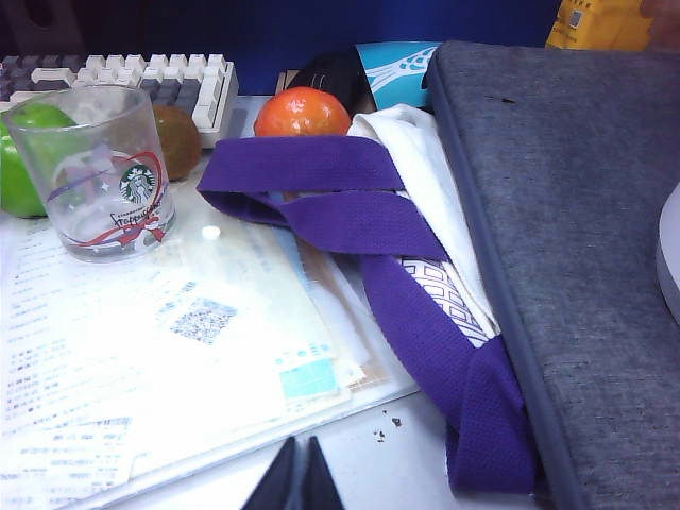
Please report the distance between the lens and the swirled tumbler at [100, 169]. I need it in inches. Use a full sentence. The distance between the lens and the swirled tumbler at [100, 169] is 11 inches.
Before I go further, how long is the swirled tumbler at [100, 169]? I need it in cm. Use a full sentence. At full length, the swirled tumbler at [100, 169] measures close to 11 centimeters.
